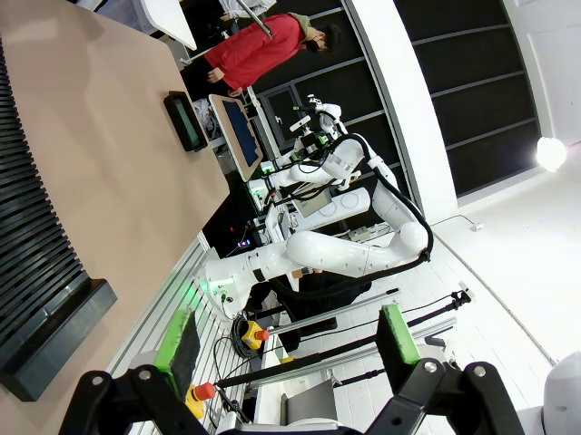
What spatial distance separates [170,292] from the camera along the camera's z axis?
82.8 cm

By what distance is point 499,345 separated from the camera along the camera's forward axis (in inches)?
93.97

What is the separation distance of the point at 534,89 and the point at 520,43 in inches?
32.55

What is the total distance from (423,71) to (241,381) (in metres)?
4.903

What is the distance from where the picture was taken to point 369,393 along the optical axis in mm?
2719

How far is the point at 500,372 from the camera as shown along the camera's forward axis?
2.135 m

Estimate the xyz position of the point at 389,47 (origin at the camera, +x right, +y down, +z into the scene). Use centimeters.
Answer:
(139.9, -245.6, 402.2)

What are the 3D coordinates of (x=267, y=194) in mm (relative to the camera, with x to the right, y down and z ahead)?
(-153, -189, 2204)

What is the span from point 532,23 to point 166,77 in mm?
5474

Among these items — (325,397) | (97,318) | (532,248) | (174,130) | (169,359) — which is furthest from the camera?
(532,248)

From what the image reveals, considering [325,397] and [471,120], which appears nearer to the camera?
[325,397]

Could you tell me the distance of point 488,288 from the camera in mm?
3090

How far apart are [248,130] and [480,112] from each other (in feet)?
12.978

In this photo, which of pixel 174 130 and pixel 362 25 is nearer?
pixel 174 130

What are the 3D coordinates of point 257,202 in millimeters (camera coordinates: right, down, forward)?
(-213, -130, 2139)

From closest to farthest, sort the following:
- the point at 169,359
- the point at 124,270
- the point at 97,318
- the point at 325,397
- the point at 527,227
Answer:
the point at 169,359, the point at 97,318, the point at 124,270, the point at 325,397, the point at 527,227

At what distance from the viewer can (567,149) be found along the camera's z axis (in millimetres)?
3941

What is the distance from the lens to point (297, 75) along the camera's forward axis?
4.468 meters

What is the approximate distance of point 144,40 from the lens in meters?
0.786

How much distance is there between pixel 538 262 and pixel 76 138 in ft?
13.607

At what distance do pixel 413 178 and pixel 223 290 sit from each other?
14.467 feet

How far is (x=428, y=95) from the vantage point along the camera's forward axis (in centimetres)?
424.3

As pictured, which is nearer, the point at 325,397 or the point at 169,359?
the point at 169,359
